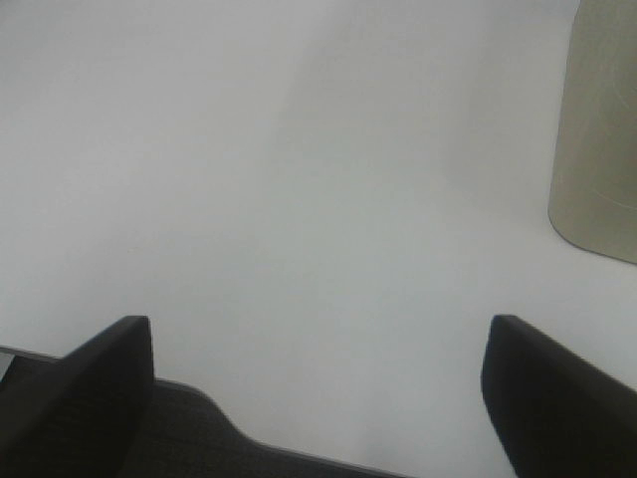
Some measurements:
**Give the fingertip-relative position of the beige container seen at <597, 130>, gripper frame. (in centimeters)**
right 19 cm, up 1 cm, forward 23 cm

